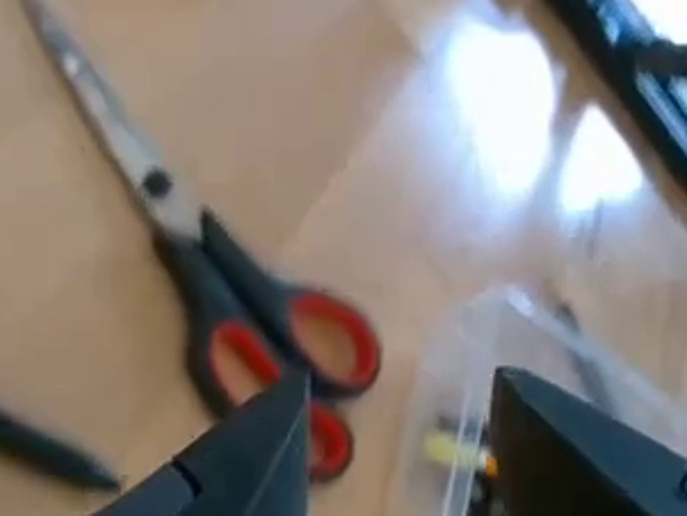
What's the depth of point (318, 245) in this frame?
12.1 in

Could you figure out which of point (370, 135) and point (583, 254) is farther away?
point (583, 254)

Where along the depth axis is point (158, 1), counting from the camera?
11.7 in

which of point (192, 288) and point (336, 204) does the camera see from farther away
point (336, 204)

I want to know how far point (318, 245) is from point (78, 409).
5.0 in

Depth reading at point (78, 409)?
8.3 in

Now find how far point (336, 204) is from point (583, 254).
8.0 in

